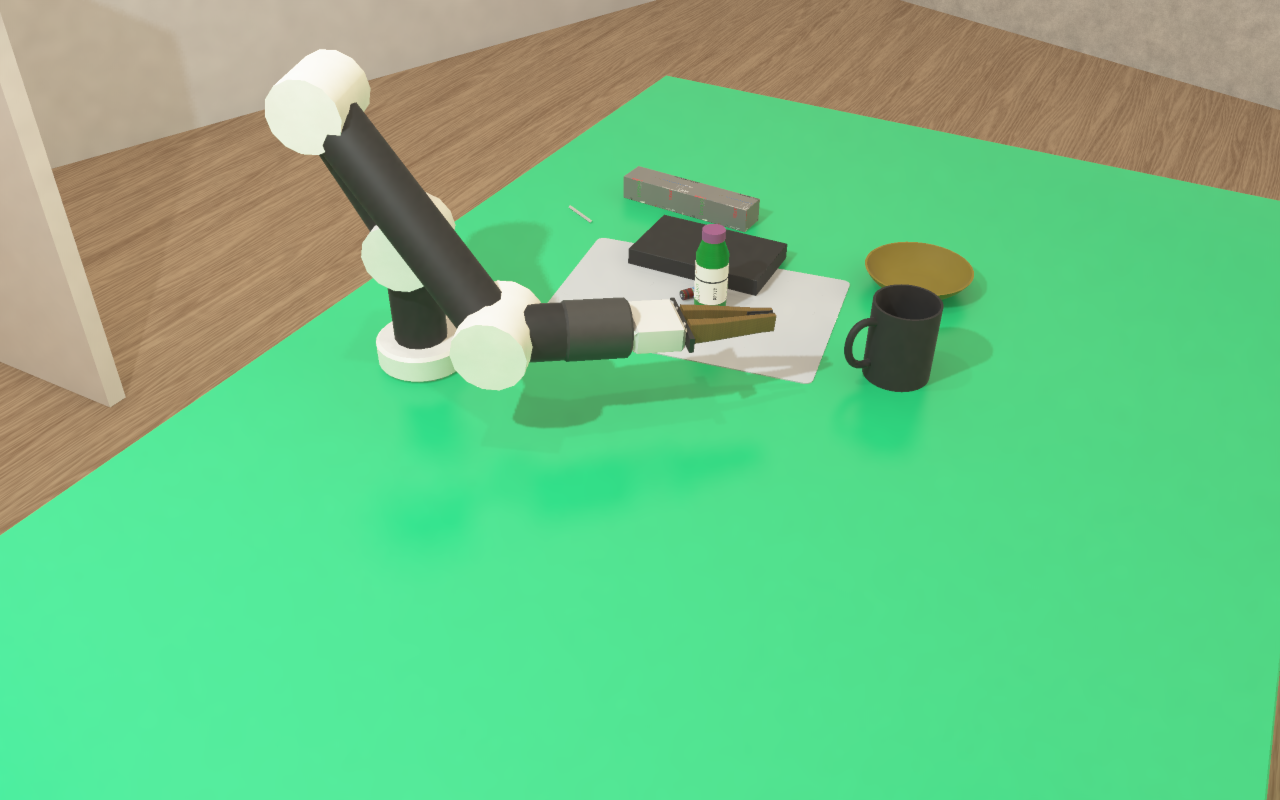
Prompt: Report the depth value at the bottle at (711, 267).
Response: 1.45 meters.

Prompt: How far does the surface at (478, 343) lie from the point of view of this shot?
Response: 1.18 meters.

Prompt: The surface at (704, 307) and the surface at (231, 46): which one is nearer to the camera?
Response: The surface at (704, 307).

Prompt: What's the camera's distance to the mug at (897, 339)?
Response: 1.31 meters.

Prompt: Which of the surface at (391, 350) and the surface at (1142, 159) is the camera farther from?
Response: The surface at (1142, 159).

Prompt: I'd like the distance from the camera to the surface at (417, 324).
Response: 1.34 meters.

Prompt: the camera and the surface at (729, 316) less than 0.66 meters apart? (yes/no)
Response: No.

